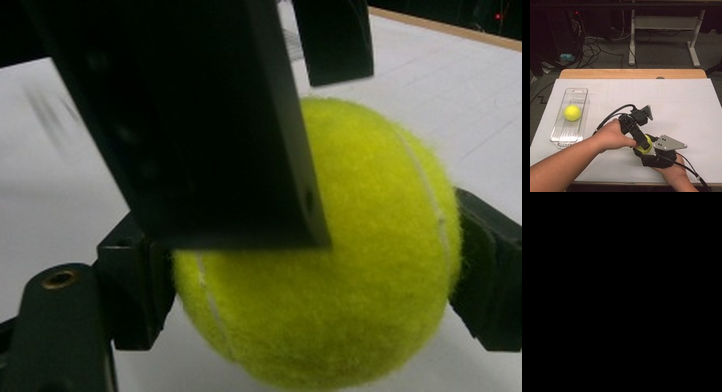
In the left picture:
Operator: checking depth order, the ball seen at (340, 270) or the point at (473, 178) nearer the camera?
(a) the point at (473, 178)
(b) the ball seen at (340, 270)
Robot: (b)
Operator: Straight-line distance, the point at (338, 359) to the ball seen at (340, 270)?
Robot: 1.4 cm.
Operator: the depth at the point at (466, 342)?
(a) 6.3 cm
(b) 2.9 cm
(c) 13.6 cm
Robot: (c)
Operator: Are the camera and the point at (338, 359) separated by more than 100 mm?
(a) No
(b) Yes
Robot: (a)
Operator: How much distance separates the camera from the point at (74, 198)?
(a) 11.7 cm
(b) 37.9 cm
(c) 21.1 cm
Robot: (c)
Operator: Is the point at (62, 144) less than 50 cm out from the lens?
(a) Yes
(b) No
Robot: (a)
